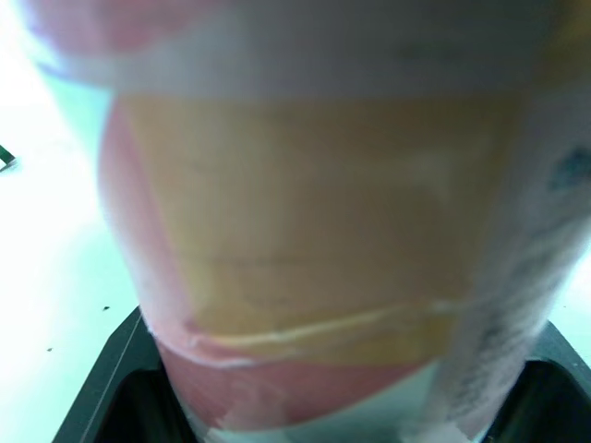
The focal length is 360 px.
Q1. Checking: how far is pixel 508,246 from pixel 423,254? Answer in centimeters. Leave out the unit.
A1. 2.1

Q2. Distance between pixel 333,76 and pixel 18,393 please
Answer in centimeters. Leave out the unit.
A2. 11.8

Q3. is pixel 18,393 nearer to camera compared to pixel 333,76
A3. no

